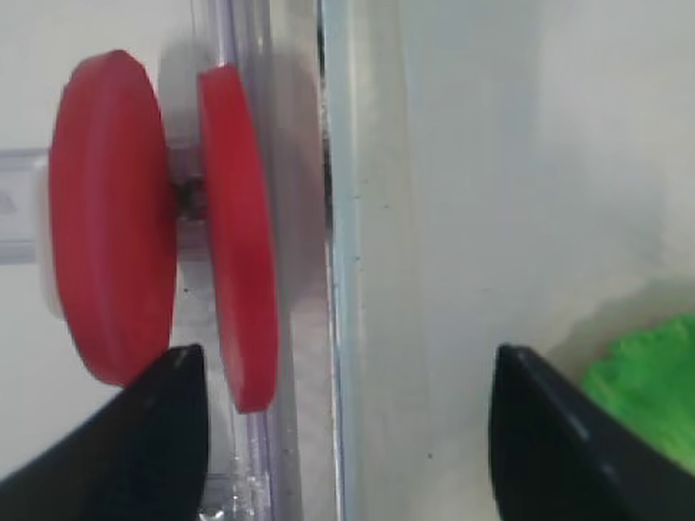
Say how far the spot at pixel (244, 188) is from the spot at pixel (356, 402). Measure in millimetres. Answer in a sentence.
The spot at pixel (356, 402) lies at a distance from the spot at pixel (244, 188) of about 115 mm.
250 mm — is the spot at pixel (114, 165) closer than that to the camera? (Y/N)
Y
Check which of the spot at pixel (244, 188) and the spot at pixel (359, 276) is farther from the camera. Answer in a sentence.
Comparing the spot at pixel (244, 188) with the spot at pixel (359, 276), the object at greater depth is the spot at pixel (359, 276).
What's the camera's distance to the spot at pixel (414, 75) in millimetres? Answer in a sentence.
The distance between the lens and the spot at pixel (414, 75) is 208 mm.
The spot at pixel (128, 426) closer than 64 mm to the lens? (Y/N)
N
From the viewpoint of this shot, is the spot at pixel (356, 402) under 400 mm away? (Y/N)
Y
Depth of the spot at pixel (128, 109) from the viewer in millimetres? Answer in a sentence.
In camera coordinates, the spot at pixel (128, 109) has a depth of 154 mm.
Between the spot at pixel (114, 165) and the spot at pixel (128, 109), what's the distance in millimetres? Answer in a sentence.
The direct distance between the spot at pixel (114, 165) and the spot at pixel (128, 109) works out to 19 mm.
